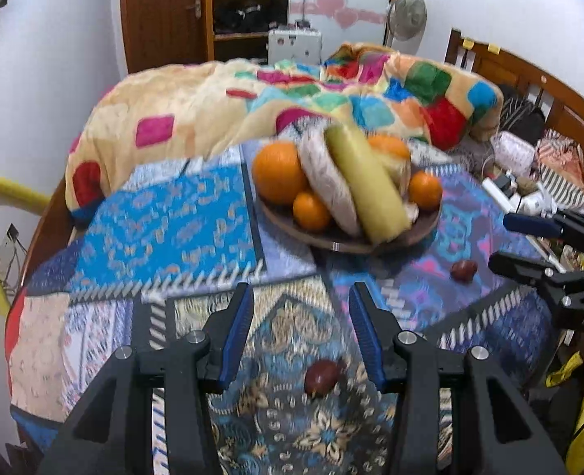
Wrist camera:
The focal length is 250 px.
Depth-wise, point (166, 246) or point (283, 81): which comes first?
point (166, 246)
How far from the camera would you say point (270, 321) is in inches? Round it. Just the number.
7
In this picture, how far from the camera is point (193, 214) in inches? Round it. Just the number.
10
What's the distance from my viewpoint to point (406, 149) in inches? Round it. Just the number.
10
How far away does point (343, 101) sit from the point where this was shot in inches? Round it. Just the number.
21
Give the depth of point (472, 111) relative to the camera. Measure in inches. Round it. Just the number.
19
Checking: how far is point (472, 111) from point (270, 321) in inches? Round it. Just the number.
28
